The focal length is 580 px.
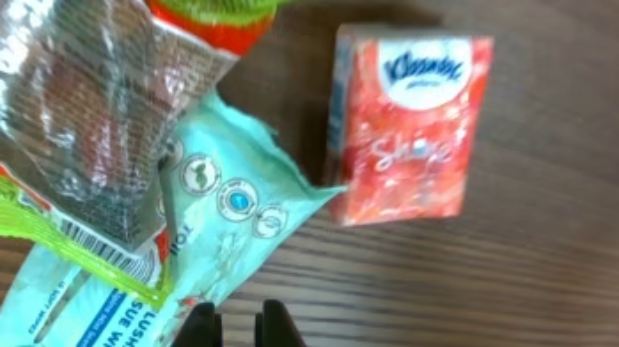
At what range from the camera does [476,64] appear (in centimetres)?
21.0

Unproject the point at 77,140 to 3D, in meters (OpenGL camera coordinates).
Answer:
(-0.063, 0.009, -0.149)

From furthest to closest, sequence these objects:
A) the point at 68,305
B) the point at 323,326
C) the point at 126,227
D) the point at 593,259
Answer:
the point at 593,259
the point at 323,326
the point at 68,305
the point at 126,227

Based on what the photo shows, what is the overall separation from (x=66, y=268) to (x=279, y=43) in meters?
0.108

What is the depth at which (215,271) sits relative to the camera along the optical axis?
0.635 ft

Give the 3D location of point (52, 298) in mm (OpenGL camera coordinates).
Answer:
(-87, -42, -189)

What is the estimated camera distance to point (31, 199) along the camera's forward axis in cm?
15.5

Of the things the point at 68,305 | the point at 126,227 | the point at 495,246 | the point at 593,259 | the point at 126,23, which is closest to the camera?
the point at 126,23

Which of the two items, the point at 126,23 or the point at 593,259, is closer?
the point at 126,23

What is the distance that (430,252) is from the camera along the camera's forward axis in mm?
286

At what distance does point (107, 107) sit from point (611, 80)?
23.9 centimetres

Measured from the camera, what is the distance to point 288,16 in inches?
8.03

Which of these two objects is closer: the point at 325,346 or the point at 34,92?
the point at 34,92

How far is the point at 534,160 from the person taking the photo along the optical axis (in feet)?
0.940

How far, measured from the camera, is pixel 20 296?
19.3 cm

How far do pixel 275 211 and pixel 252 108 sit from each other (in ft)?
0.140

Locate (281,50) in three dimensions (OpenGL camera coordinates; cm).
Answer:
(-1.1, 4.5, -20.9)

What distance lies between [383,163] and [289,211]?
4.1 centimetres

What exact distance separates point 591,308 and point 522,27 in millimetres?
192

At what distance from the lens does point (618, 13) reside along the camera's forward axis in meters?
0.267

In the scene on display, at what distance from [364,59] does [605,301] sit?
253 mm

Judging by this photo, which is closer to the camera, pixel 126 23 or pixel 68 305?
pixel 126 23

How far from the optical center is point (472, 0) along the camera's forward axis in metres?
0.233
